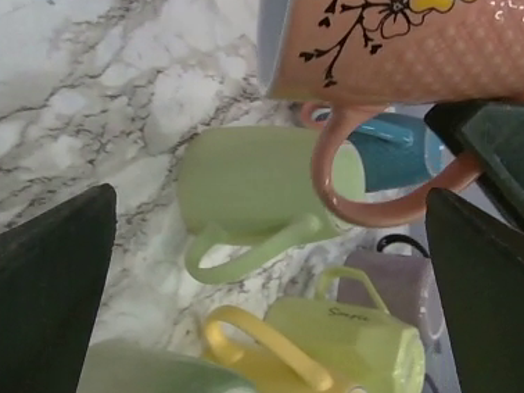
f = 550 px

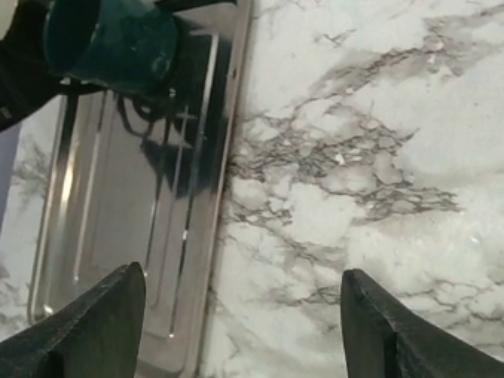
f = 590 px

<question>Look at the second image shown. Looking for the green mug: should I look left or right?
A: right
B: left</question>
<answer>B</answer>
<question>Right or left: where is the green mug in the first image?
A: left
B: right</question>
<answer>B</answer>
